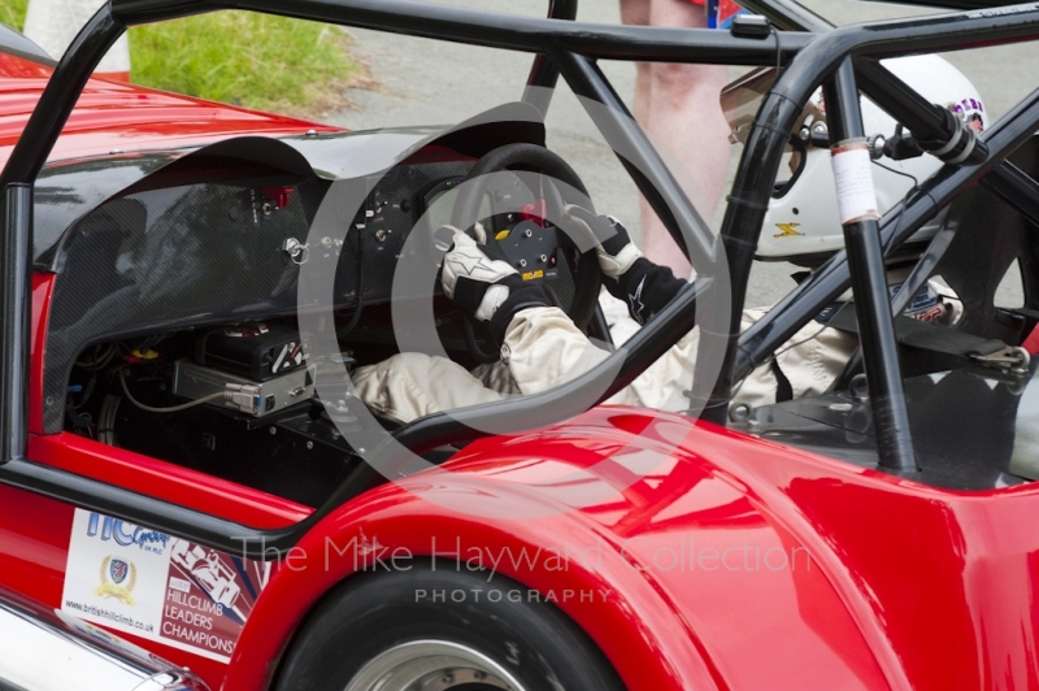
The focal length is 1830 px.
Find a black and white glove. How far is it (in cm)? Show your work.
Position in the image: (626, 266)
Edges: (573, 204), (663, 308)
Span in the image = sqrt((663 - 573)^2 + (308 - 204)^2) = 138 px
True span ≈ 18.6 cm
Distance = focal length * true span / span in the image = 1830 * 18.6 / 138 = 246.7 cm
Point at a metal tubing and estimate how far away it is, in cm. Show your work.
Position in the image: (869, 276)
Edges: (838, 69), (896, 470)
Span in the image = sqrt((896 - 838)^2 + (470 - 69)^2) = 405 px
True span ≈ 41.0 cm
Distance = focal length * true span / span in the image = 1830 * 41.0 / 405 = 185.3 cm
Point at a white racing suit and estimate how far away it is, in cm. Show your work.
Position in the image: (570, 355)
Edges: (356, 378), (855, 347)
Span in the image = sqrt((855 - 356)^2 + (378 - 347)^2) = 500 px
True span ≈ 64.6 cm
Distance = focal length * true span / span in the image = 1830 * 64.6 / 500 = 236.4 cm
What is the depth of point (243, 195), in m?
2.325
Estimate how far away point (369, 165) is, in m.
2.355
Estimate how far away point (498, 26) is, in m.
1.891
